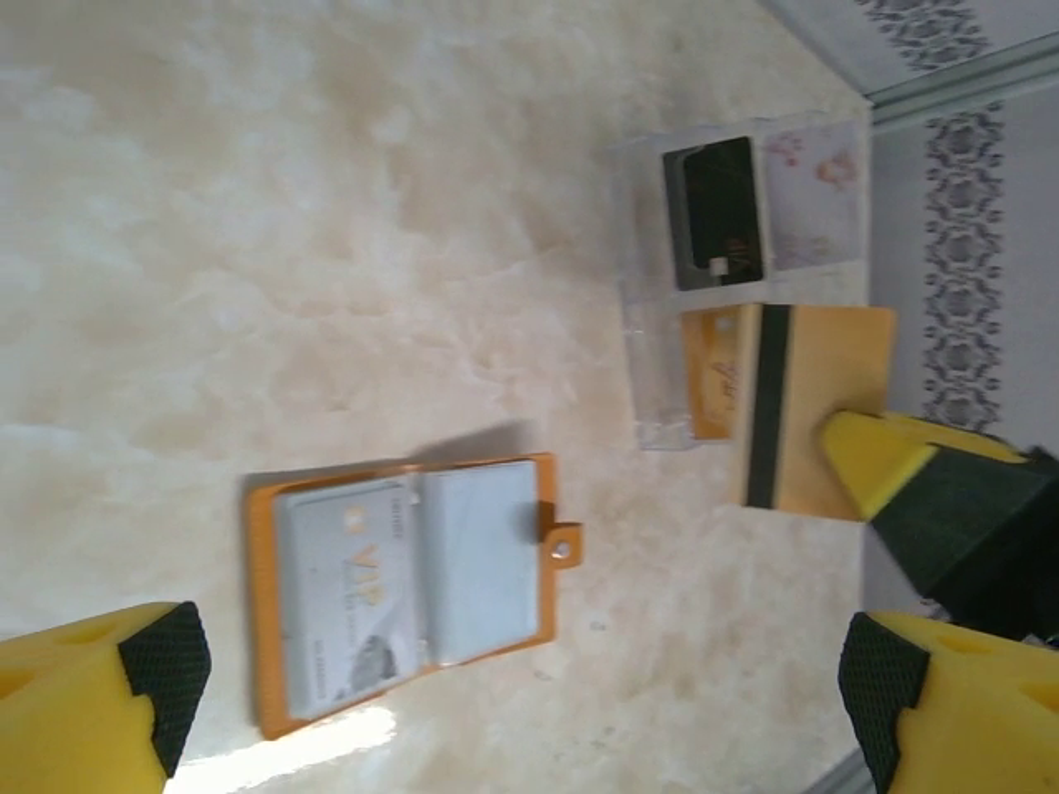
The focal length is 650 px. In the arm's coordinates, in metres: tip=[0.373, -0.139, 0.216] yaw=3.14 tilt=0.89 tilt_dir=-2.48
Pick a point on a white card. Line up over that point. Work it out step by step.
White card: pixel (348, 596)
Spot straight below the gripper: (143, 511)
Gap right in the image ≈ 0.078 m
Gap up in the image ≈ -0.042 m
Image right, in the arm's axes = (cos(yaw), sin(yaw)) = (cos(3.14), sin(3.14)) = (-1.000, 0.002)
Image up, in the arm's axes = (-sin(yaw), cos(yaw)) = (-0.002, -1.000)
Move = gap right * image right + gap up * image up = 0.078 * (-1.000, 0.002) + (-0.042) * (-0.002, -1.000) = (-0.078, 0.042) m
Goal = tip + move = (0.373, -0.139) + (-0.078, 0.042) = (0.295, -0.097) m
Distance to move = sqrt((-0.078)^2 + 0.042^2) = 0.089 m
Lined up to begin with (within 0.02 m)? 0.089 >= 0.02, so no
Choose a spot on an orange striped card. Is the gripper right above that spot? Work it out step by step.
Orange striped card: pixel (809, 416)
Spot straight below the gripper: (143, 511)
Gap right in the image ≈ 0.194 m
Gap up in the image ≈ 0.036 m
Image right, in the arm's axes = (cos(yaw), sin(yaw)) = (cos(3.14), sin(3.14)) = (-1.000, 0.002)
Image up, in the arm's axes = (-sin(yaw), cos(yaw)) = (-0.002, -1.000)
Move = gap right * image right + gap up * image up = 0.194 * (-1.000, 0.002) + 0.036 * (-0.002, -1.000) = (-0.194, -0.036) m
Goal = tip + move = (0.373, -0.139) + (-0.194, -0.036) = (0.179, -0.175) m
Distance to move = sqrt((-0.194)^2 + (-0.036)^2) = 0.197 m
Lined up (within 0.02 m)? 0.197 >= 0.02, so no
